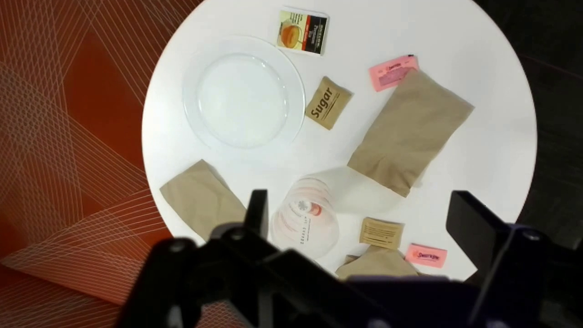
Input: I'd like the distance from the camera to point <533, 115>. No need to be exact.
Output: The depth is 46 cm.
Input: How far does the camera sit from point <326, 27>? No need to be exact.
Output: Around 45 cm.
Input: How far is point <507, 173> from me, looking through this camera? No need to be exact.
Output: 50 cm from the camera.
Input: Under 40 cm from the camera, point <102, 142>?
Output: Nope.
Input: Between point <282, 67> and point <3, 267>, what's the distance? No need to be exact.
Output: Roughly 113 cm in a straight line.
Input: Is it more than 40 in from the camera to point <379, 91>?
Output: Nope.
